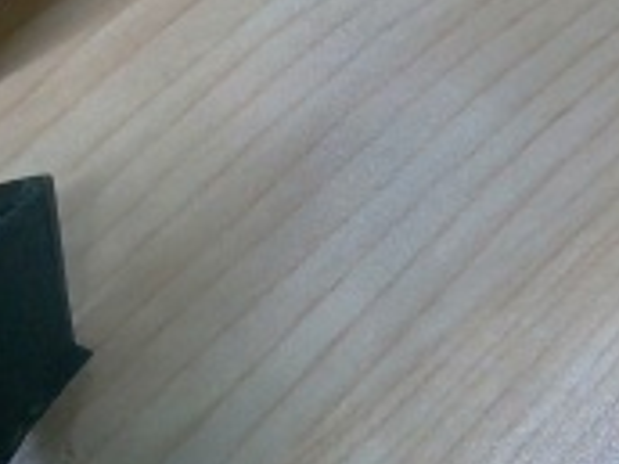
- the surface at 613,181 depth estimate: 4.0 inches
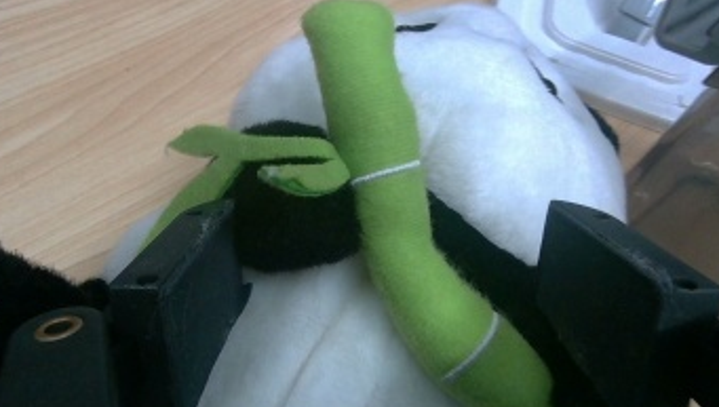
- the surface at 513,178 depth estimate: 4.7 inches
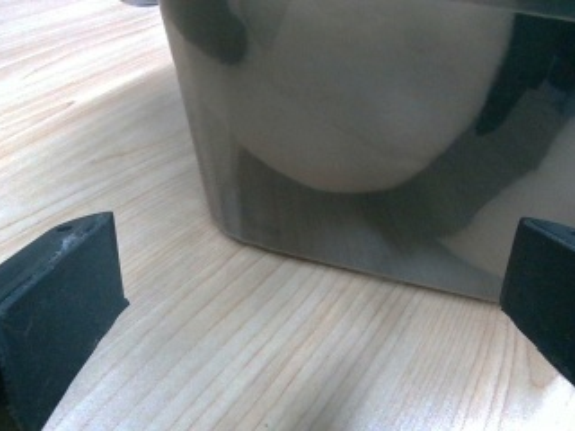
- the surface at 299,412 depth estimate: 5.4 inches
